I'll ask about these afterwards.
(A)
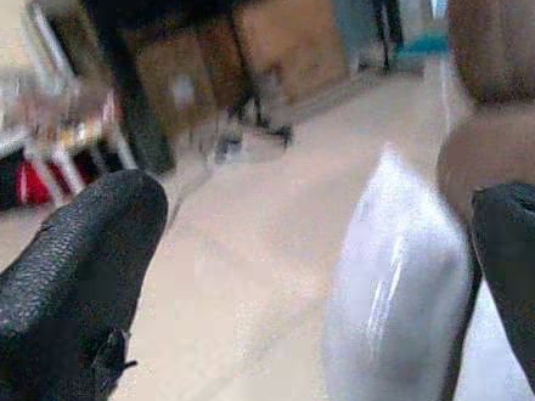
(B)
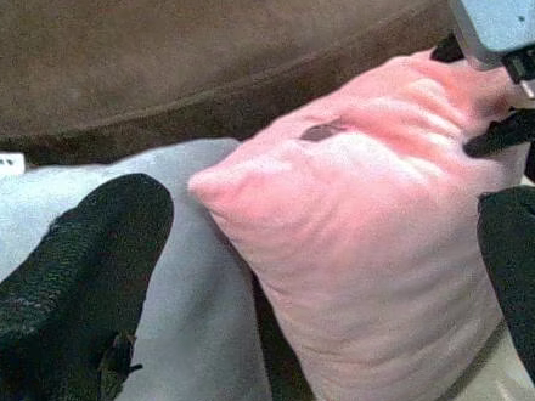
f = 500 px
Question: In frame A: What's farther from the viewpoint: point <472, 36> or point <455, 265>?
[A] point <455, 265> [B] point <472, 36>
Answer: [B]

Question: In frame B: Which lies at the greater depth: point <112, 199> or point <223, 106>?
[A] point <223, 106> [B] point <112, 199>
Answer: [A]

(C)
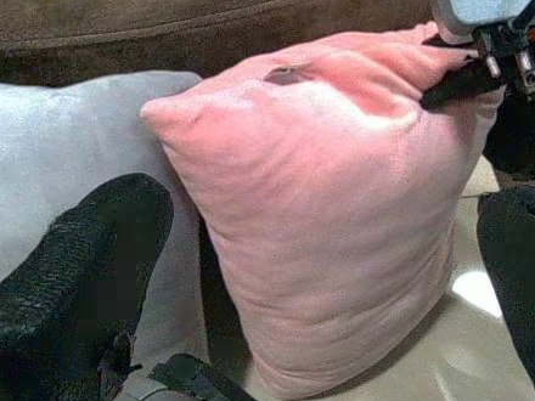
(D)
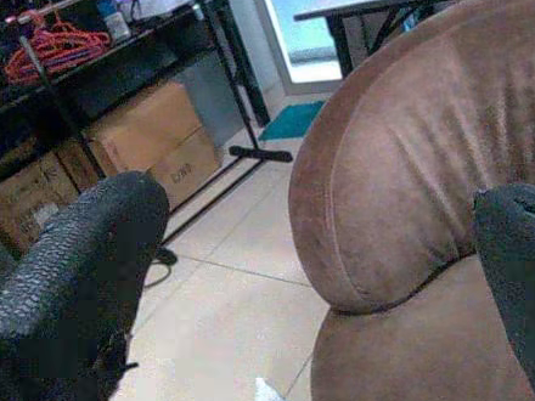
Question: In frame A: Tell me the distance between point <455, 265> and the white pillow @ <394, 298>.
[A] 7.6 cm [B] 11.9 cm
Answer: [A]

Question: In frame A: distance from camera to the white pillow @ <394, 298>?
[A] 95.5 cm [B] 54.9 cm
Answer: [B]

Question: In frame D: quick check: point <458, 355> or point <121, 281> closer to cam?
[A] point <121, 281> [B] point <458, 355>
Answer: [A]

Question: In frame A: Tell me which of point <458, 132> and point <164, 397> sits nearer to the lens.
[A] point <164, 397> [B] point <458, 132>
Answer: [B]

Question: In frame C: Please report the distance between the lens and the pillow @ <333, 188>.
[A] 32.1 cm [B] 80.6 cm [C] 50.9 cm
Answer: [A]

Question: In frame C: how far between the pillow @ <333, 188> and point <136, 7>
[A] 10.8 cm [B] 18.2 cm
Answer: [B]

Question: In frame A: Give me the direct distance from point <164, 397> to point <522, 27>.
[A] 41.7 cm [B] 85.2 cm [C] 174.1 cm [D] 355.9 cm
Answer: [B]

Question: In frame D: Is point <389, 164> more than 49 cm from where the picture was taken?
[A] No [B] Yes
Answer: [B]

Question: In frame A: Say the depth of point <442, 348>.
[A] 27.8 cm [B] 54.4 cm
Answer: [B]

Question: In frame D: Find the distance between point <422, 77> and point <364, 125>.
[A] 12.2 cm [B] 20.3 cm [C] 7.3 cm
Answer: [A]

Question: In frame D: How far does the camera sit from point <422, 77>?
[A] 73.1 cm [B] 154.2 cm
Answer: [A]

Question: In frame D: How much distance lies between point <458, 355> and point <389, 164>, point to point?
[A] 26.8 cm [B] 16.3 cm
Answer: [A]

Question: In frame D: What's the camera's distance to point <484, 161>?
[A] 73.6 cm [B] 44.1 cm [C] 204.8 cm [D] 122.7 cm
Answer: [A]

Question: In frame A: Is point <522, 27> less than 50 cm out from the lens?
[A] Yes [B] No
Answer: [B]

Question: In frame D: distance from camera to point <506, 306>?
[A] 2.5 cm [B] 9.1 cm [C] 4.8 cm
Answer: [B]

